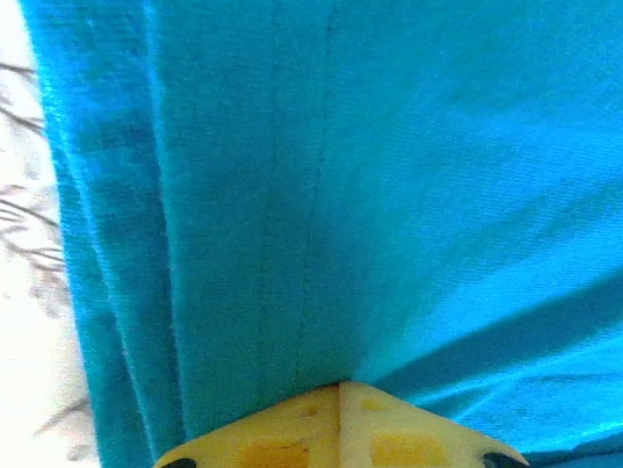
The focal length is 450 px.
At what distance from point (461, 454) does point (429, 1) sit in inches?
2.50

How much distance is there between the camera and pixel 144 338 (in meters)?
0.073

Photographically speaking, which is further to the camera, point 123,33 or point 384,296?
point 384,296

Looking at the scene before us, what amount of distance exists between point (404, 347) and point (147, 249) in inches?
1.97

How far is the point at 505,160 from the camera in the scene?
0.076 m

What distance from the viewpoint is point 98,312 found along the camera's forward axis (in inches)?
2.77

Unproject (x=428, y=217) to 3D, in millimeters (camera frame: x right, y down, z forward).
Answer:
(20, -3, 76)

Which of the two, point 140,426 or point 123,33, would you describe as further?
point 140,426

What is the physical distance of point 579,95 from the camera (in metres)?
0.074

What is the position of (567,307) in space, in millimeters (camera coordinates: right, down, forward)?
(55, 16, 94)

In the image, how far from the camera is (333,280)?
7.6 centimetres

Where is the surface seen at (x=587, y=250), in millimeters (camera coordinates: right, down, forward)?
(56, 3, 89)

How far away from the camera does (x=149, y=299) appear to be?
7.0 cm

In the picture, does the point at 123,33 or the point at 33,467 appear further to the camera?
the point at 33,467

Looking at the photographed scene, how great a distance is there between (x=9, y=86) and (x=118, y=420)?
0.185ft

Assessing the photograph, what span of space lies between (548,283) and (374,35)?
0.061 meters

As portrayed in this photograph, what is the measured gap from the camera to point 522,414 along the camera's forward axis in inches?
4.18

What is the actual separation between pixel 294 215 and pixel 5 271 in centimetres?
4.1

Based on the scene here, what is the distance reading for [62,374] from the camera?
0.242 feet

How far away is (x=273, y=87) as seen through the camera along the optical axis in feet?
0.205
